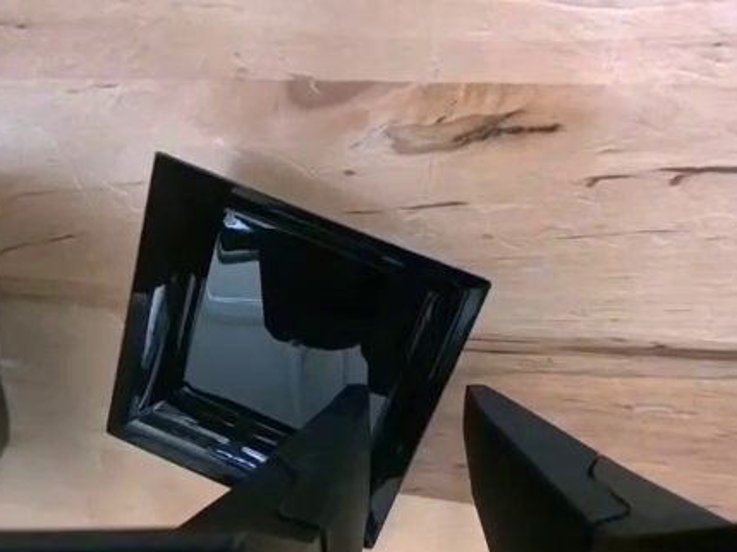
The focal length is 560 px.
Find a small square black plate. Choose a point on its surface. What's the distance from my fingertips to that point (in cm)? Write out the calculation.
Where the fingertips would meet: pixel (424, 404), depth ≈ 10.9 cm
Small square black plate: pixel (289, 310), depth ≈ 10.8 cm
Forward = object depth - fingertip depth = 10.8 - 10.9 = -0.1 cm
Right of the fingertips ≈ -2.6 cm
Down from the fingertips ≈ -1.8 cm
Straight-line distance = √(forward² + right² + down²) = √((-0.1)² + (-2.6)² + (-1.8)²) = 3.2 cm
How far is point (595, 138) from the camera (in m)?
0.09
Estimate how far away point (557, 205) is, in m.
0.10
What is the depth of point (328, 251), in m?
0.10
